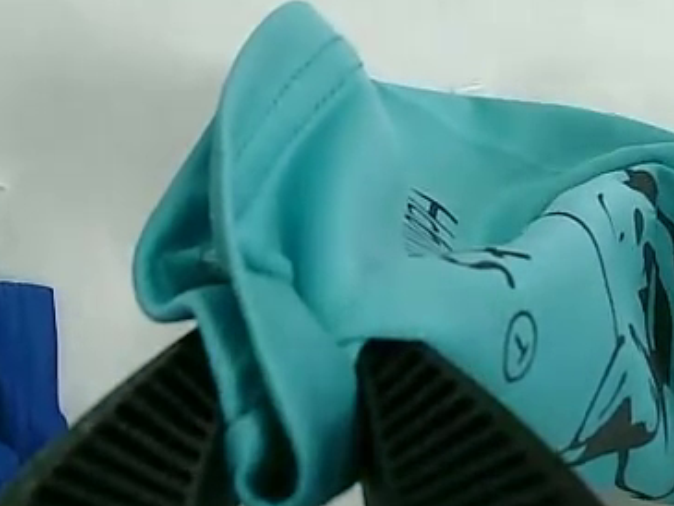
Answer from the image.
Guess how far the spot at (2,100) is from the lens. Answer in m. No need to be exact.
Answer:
0.35 m
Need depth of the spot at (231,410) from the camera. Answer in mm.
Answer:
107 mm
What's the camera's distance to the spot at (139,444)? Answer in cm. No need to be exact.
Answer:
10 cm
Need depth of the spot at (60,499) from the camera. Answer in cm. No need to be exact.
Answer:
9 cm
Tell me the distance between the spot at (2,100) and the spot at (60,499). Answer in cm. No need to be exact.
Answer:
30 cm
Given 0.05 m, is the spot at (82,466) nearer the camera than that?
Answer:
No
